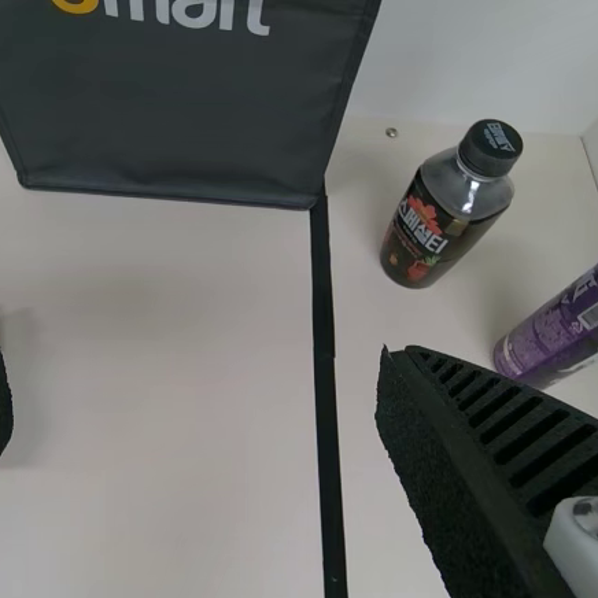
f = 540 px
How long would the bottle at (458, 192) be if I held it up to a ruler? approx. 16.2cm
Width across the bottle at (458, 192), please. approx. 7.1cm
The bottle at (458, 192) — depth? approx. 40.3cm
